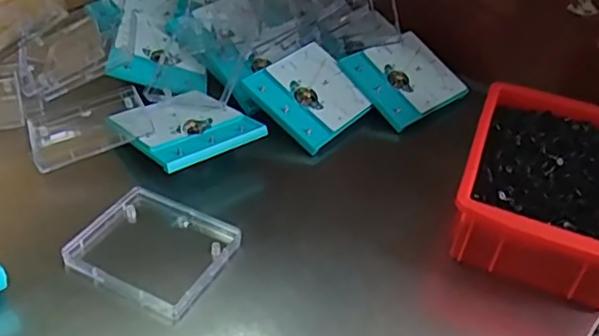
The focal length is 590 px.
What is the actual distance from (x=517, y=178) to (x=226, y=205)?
0.786ft

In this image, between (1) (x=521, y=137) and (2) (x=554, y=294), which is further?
(1) (x=521, y=137)

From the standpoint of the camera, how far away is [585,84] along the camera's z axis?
574mm

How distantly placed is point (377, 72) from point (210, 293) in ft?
0.996

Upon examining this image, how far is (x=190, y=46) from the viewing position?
602 millimetres

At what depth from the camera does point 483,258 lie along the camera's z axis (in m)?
0.439

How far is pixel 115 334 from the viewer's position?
372mm

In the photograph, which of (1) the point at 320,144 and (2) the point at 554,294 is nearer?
(2) the point at 554,294

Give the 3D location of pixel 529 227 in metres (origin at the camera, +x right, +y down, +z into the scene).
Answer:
(0.158, 0.041, 0.407)

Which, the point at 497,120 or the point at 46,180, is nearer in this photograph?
the point at 46,180

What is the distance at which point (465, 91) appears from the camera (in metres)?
0.622

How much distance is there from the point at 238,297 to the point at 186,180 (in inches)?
5.44

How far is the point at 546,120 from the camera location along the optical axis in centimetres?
53.4

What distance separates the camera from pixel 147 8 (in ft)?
2.163

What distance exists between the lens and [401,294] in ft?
1.403

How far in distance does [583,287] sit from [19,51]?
550 millimetres

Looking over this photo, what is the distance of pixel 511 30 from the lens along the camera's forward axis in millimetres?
599

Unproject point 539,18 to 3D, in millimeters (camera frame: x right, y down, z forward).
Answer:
(234, -146, 575)

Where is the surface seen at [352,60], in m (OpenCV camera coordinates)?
(0.055, -0.110, 0.604)

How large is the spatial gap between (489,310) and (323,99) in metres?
0.250

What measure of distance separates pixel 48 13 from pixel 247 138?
0.261 m

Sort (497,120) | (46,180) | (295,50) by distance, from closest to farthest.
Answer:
1. (46,180)
2. (497,120)
3. (295,50)

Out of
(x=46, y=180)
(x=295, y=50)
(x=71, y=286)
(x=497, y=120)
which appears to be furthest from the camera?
(x=295, y=50)
